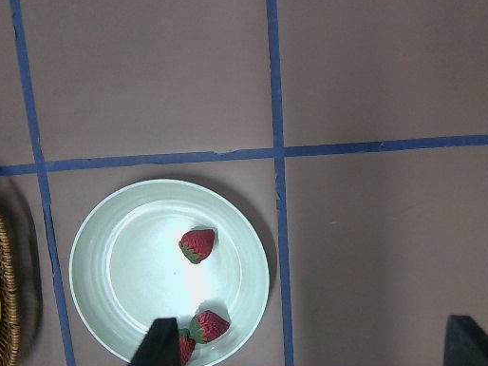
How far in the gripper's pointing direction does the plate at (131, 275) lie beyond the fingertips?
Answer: 28.5 centimeters
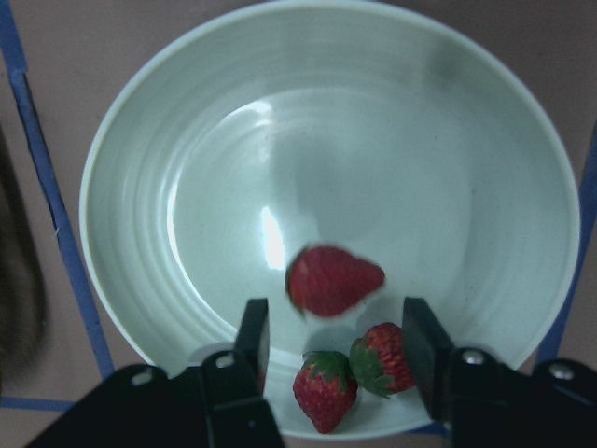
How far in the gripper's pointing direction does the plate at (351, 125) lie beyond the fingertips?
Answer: 3.0 centimeters
